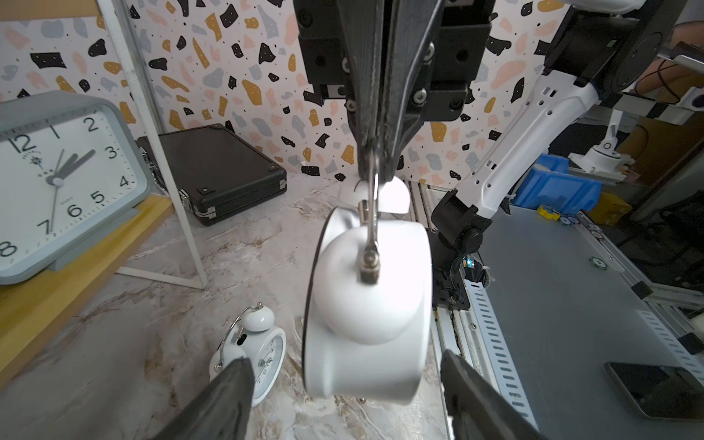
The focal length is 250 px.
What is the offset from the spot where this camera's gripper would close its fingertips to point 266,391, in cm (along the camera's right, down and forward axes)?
(-9.4, 12.5, 18.8)

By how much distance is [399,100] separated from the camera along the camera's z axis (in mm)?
102

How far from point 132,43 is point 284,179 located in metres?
0.453

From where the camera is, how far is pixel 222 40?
56.9 centimetres

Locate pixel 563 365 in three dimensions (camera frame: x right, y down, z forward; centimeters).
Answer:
(35.1, 20.8, 40.0)

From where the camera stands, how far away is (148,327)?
0.337 meters

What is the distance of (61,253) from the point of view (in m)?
0.207

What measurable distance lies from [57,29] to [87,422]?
622 mm

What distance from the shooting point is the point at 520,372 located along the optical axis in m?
0.378

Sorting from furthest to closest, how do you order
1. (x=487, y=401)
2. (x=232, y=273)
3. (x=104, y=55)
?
(x=104, y=55) → (x=232, y=273) → (x=487, y=401)

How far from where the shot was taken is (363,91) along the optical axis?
105mm

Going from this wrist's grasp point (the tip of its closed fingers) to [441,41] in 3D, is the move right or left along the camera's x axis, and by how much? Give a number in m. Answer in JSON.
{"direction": "right", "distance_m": 0.049}

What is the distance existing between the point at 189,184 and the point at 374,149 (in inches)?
19.28

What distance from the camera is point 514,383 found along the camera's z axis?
14.31 inches

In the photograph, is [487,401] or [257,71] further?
[257,71]

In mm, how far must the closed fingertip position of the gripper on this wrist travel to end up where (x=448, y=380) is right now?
36

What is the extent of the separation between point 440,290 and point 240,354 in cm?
34.8

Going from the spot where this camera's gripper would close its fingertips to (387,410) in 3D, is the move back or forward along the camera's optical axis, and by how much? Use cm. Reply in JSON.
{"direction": "forward", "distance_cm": 22.1}

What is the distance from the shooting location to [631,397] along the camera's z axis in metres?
0.373

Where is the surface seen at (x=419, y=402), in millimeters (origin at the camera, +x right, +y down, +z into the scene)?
(96, 217, 329)

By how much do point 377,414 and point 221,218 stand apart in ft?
1.389

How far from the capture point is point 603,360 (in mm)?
419

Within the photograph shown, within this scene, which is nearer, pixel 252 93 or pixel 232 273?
pixel 232 273

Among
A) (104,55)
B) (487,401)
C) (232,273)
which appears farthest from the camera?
(104,55)

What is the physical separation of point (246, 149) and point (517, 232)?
725 mm

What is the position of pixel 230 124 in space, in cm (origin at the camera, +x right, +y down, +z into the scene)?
(-32.5, -27.1, 68.3)

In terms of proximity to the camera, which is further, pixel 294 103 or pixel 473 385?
pixel 294 103
